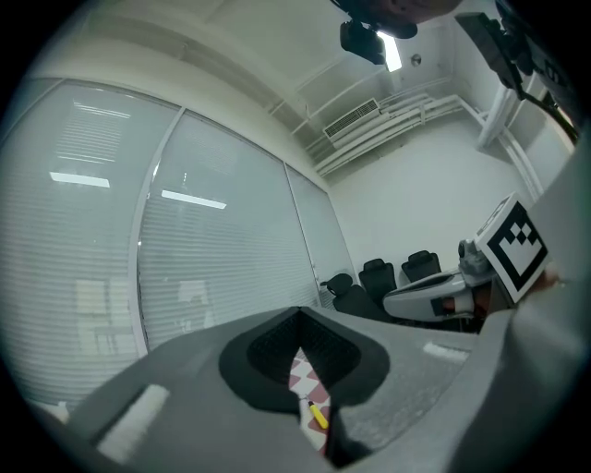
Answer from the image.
Question: Say the depth of point (194, 229). In cm, please. Leave out the unit.
Answer: 52.4

Question: Could you estimate how far point (224, 197) is from the camera, in cm? Leave out the unit.
Answer: 70.4

Question: Estimate, in the real 3D scene, the distance from point (194, 229) to point (415, 277). In cm, please. Leave out the unit.
Answer: 216.9

Question: Point (261, 223) or point (322, 199), farther from camera?
Answer: point (322, 199)

